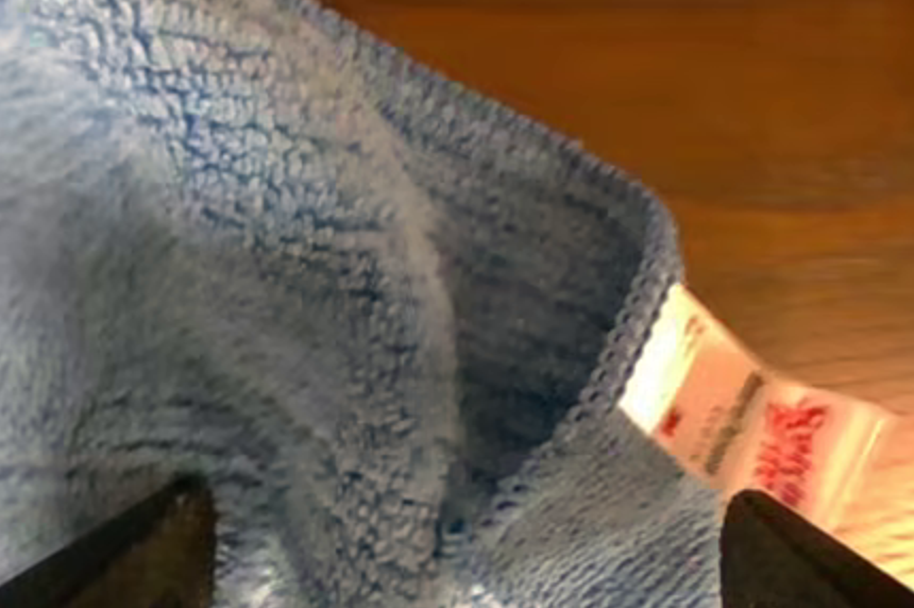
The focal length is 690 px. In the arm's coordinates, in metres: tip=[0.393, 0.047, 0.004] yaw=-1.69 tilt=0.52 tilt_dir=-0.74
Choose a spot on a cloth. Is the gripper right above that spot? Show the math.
Cloth: pixel (190, 247)
Where the gripper would land: (460, 539)
Offset right in the picture ≈ -0.035 m
Offset up in the picture ≈ 0.040 m
Picture right, in the arm's axes = (cos(yaw), sin(yaw)) = (cos(-1.69), sin(-1.69)) = (-0.119, -0.993)
Picture up, in the arm's axes = (-sin(yaw), cos(yaw)) = (0.993, -0.119)
Move = offset right · picture right + offset up · picture up = -0.035 · (-0.119, -0.993) + 0.040 · (0.993, -0.119) = (0.044, 0.030) m
Target = tip + move = (0.393, 0.047) + (0.044, 0.030) = (0.437, 0.077) m
Distance to move = √(0.044² + 0.030²) = 0.053 m
Lined up (within 0.02 m)? 0.053 ≥ 0.02, so no
